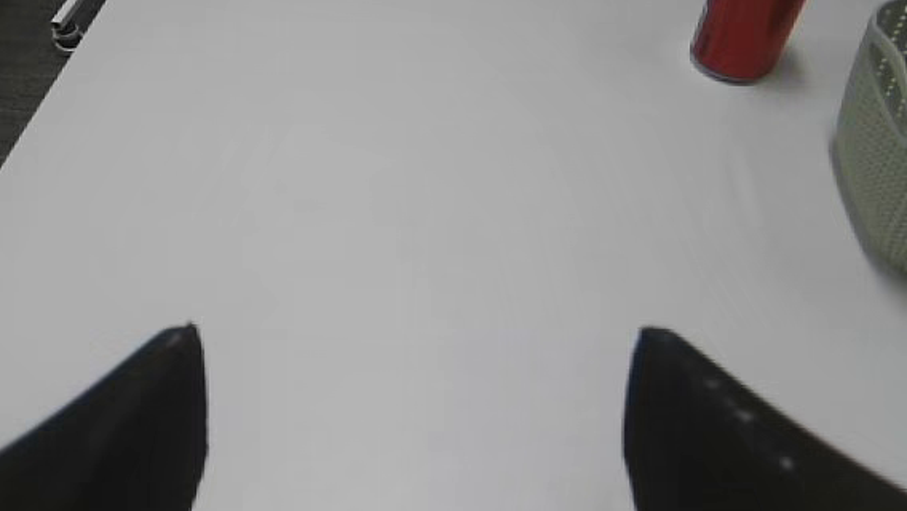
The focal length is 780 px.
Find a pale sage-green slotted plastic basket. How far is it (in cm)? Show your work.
Pixel: (877, 138)
Edge pixels: (868, 21), (868, 256)
Size in pixels = 256 - 21 = 235 px
Actual size ≈ 12.9 cm
Depth = focal length * actual size / size in pixels = 780 * 12.9 / 235 = 42.8 cm
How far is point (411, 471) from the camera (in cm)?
35.1
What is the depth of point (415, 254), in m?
0.435
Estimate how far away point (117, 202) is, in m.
0.459
